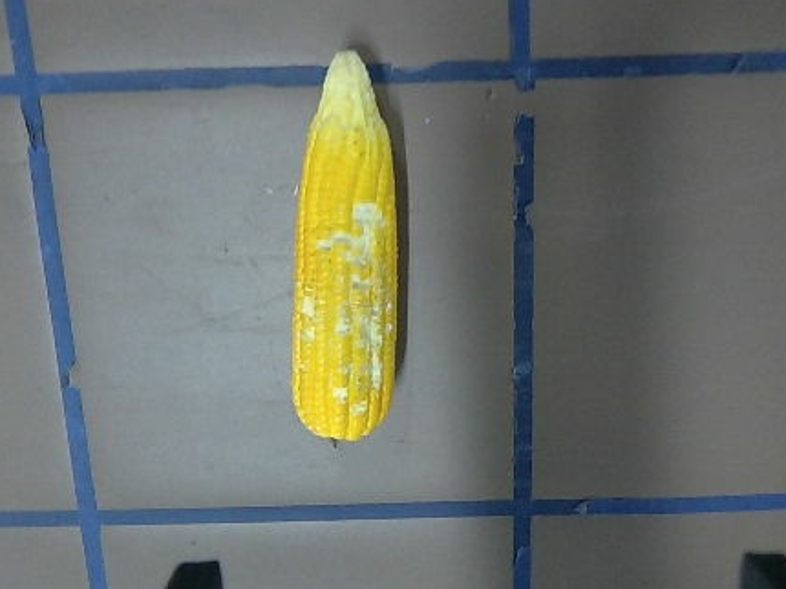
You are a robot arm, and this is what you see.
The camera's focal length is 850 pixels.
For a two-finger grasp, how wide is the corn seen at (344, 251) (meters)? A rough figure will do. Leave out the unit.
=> 0.05
